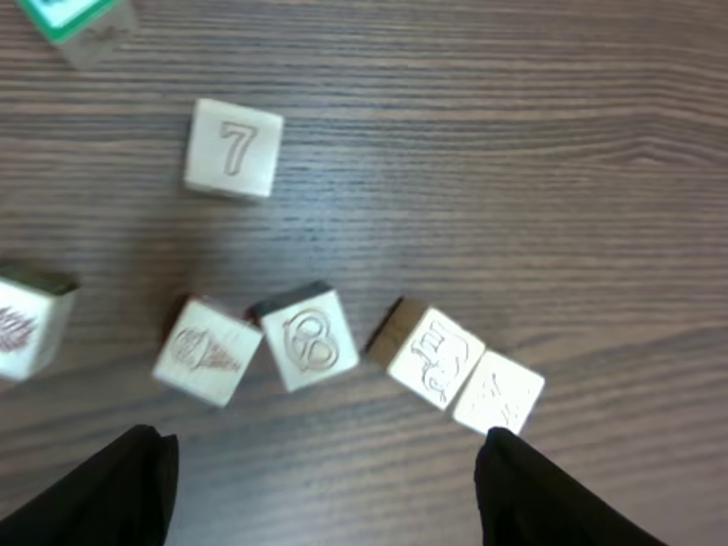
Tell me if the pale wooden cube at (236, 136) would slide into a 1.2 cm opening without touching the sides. no
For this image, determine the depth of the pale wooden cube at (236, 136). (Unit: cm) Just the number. 17.2
